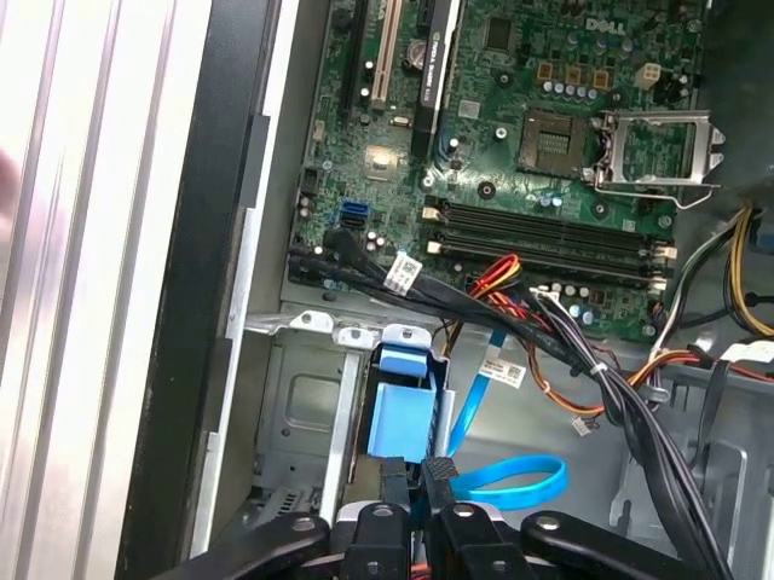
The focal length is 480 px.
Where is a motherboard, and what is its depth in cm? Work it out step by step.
Position in the image: (461, 145)
Edges: (316, 108), (691, 176)
Size in the image = sqrt((691 - 316)^2 + (176 - 108)^2) = 381 px
Real size: about 24.1 cm
Depth = focal length * real size / size in the image = 480 * 24.1 / 381 = 30.4 cm
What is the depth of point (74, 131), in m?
0.333
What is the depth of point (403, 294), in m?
0.244
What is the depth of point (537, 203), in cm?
31.3
